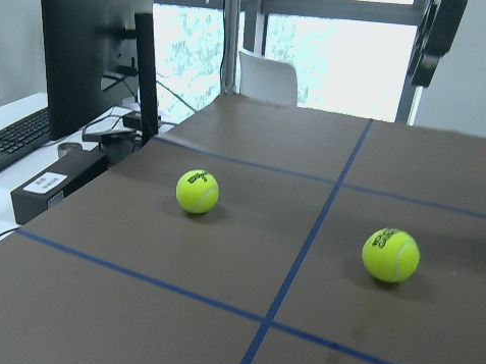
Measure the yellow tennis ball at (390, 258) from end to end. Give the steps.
Actual size ~ 6.9 cm
Endpoints: (390, 228), (390, 282)
Size in pixels = 282 - 228 = 54 px
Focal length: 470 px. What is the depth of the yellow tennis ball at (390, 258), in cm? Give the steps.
Distance from the camera = focal length * actual size / size in pixels = 470 * 6.9 / 54 = 60.1 cm
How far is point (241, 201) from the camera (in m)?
0.801
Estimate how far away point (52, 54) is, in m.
0.821
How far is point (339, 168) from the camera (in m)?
0.921
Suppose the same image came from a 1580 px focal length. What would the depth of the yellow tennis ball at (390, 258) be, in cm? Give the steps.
Distance from the camera = focal length * actual size / size in pixels = 1580 * 6.9 / 54 = 201.9 cm
